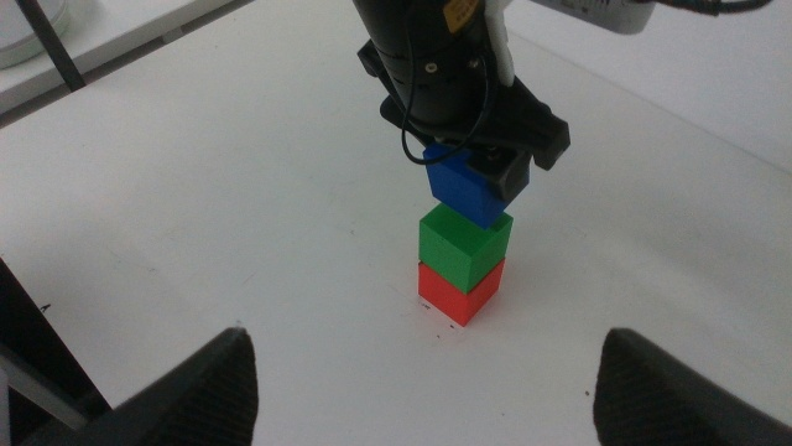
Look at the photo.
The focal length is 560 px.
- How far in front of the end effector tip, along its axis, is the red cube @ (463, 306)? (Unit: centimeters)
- About 30.2cm
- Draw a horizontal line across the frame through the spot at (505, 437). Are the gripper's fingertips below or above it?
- Above
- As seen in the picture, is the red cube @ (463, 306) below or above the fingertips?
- Above
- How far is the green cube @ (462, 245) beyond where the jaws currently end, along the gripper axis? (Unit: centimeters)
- About 26.7cm
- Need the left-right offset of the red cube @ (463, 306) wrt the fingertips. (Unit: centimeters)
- 4.9cm right
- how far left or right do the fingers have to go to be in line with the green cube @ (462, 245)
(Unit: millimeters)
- 41mm right
